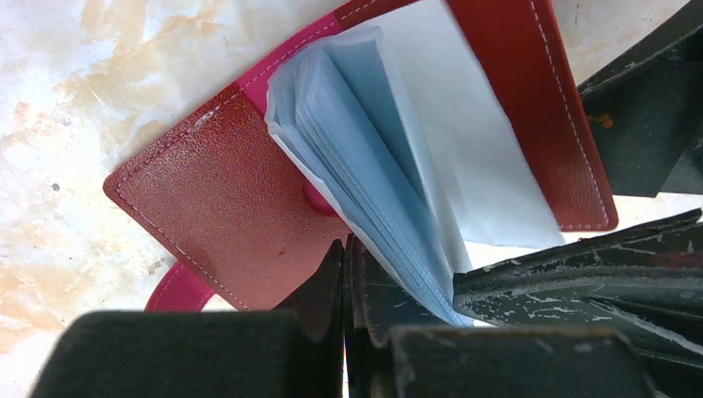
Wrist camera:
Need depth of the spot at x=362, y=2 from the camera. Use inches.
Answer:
4.7 inches
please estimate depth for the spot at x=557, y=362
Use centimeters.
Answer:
3.2 centimeters
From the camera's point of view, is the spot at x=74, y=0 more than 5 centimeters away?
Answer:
Yes
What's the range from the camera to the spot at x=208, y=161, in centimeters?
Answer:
14.3 centimeters
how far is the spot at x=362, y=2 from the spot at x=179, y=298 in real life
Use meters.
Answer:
0.130 meters
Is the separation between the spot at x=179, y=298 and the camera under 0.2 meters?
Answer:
Yes
